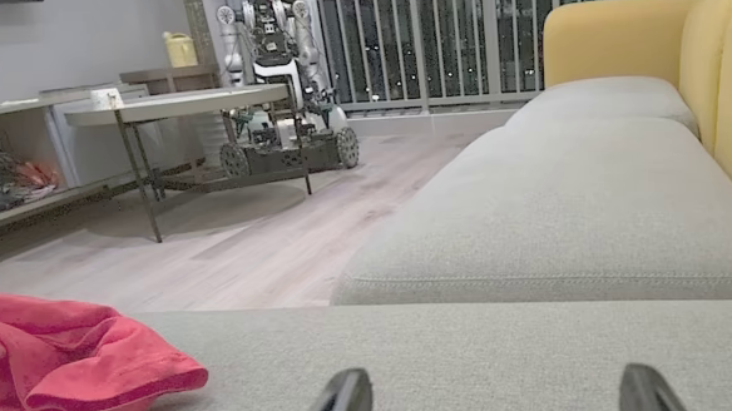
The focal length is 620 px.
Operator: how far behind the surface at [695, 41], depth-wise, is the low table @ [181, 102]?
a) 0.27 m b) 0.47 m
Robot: b
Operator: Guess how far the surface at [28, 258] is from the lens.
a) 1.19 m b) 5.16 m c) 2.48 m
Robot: c
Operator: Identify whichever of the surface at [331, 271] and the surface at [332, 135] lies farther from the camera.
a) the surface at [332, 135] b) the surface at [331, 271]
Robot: a
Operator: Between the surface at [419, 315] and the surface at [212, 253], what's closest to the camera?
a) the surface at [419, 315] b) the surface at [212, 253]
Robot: a
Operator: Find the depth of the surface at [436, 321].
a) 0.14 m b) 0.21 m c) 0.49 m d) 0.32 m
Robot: c
